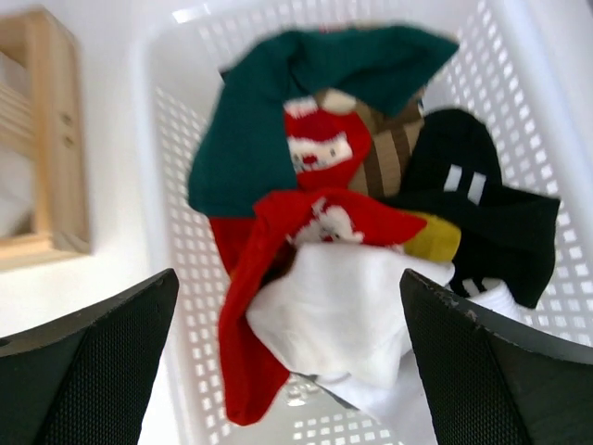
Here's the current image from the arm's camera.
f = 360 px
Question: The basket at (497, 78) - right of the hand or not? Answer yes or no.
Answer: Yes

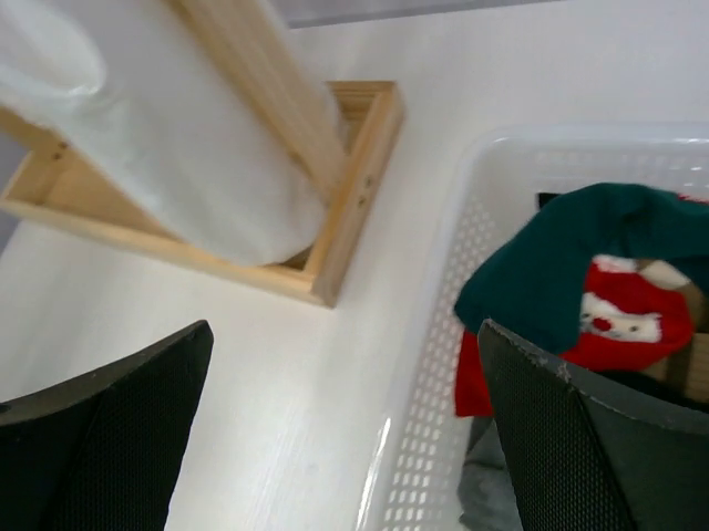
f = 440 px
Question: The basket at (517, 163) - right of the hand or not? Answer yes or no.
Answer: Yes

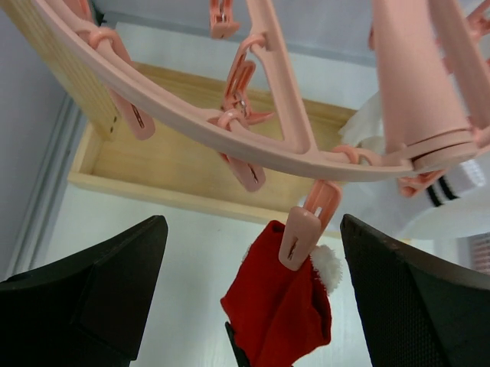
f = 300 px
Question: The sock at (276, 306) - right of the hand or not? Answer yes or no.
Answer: Yes

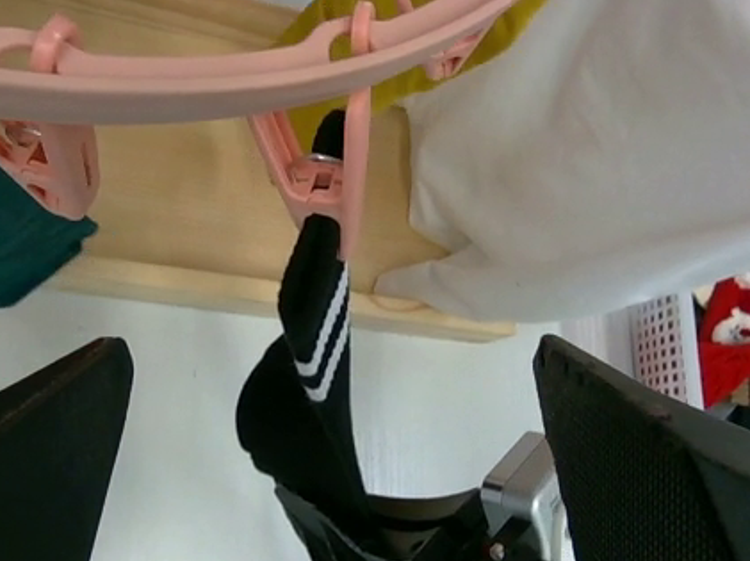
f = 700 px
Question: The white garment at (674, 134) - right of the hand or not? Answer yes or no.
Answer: Yes

